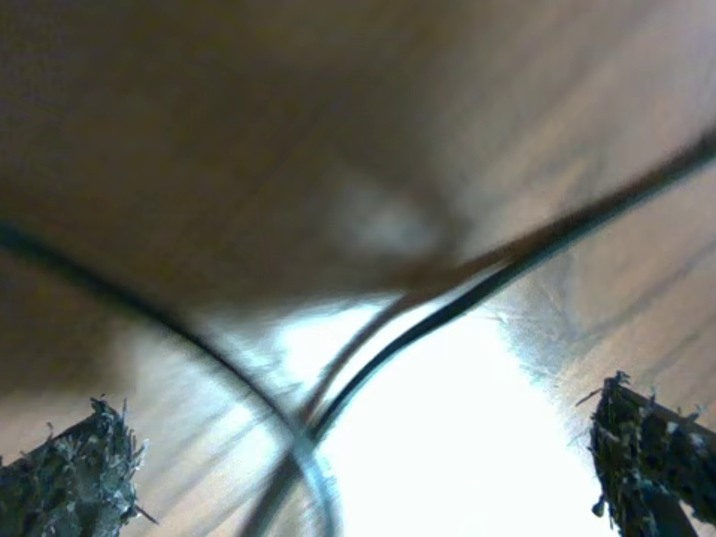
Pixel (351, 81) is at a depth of 0.107 meters.
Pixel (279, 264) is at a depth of 0.114 meters.
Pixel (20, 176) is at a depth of 0.097 meters.
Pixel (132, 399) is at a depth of 0.115 meters.
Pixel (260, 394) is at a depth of 0.122 meters.
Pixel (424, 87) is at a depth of 0.111 meters.
